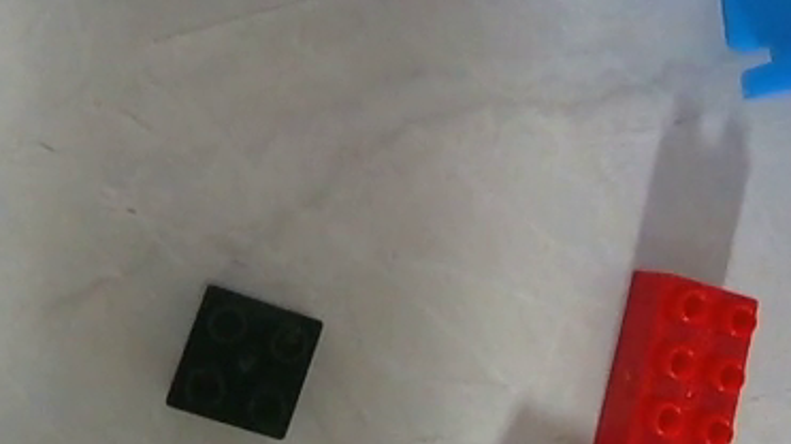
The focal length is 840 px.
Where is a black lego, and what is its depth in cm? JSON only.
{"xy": [246, 363], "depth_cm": 21.2}
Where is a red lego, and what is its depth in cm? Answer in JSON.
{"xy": [672, 393], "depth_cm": 23.4}
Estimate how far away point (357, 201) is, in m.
0.240
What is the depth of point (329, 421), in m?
0.233
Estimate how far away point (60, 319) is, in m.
0.219
